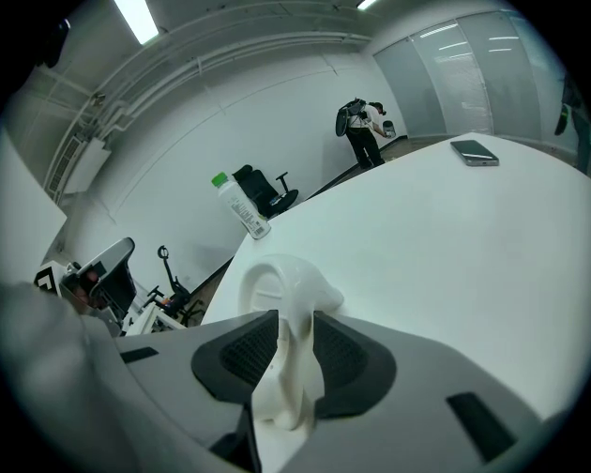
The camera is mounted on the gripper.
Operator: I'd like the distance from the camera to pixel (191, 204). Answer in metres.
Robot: 1.895m.
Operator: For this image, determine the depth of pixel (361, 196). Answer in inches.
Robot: 11.6in.
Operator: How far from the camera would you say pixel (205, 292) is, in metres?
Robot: 2.132m.
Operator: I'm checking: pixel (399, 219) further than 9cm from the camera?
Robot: Yes.
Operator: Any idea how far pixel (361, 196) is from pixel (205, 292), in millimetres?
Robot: 2726mm.
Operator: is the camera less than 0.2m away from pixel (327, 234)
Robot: No.
